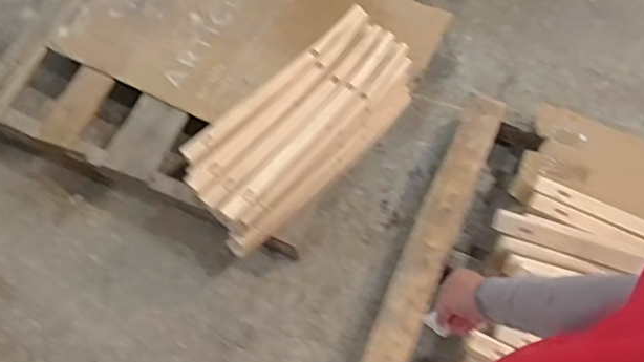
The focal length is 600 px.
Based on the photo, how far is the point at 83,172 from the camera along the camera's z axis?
160.9 cm

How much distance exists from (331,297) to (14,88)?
104.6 cm

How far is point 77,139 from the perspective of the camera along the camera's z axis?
1569 mm

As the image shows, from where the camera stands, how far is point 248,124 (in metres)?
1.367

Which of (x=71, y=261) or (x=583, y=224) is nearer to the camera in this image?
(x=583, y=224)

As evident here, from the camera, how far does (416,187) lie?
1.630 m

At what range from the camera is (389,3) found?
6.034ft

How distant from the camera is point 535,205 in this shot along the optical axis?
52.84 inches

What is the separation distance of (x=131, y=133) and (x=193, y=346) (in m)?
0.574

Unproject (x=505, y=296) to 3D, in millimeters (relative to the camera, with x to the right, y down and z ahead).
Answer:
(186, 118, 612)

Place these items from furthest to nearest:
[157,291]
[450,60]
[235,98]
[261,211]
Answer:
1. [450,60]
2. [235,98]
3. [157,291]
4. [261,211]

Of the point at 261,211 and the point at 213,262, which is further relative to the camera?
the point at 213,262

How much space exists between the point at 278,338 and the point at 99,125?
2.734ft

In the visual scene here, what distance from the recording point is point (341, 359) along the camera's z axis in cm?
141.9

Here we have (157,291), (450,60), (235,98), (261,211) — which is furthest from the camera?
(450,60)

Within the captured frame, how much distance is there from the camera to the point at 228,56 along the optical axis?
168.5 cm

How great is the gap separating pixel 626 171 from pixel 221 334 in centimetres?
104.9

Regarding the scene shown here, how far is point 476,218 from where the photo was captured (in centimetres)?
159.0

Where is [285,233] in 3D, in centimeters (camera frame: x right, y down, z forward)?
(-8.9, 12.8, 145.7)

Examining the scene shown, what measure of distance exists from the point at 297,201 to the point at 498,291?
0.773 meters

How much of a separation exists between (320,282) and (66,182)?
0.762m

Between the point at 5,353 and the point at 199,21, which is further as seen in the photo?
the point at 199,21

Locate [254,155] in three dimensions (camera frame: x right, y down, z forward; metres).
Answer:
(-0.149, -0.055, 1.315)
